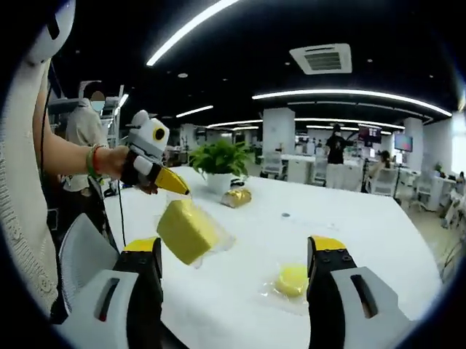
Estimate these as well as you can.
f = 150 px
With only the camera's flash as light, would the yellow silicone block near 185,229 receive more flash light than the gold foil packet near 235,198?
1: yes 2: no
1
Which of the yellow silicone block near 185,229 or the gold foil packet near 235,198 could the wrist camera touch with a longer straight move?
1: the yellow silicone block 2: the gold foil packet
2
